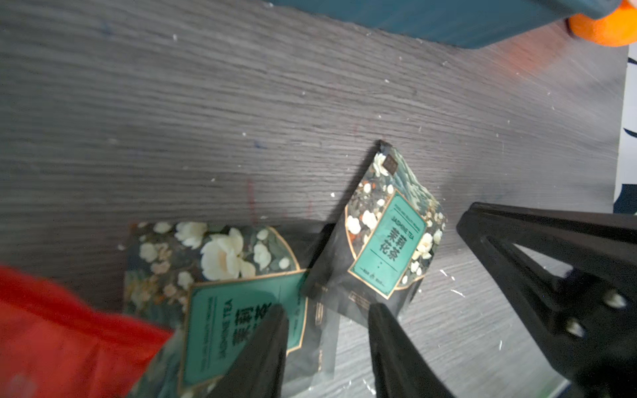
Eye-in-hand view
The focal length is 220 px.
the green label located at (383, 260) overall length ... 4.8 cm
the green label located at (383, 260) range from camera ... 12.4 cm
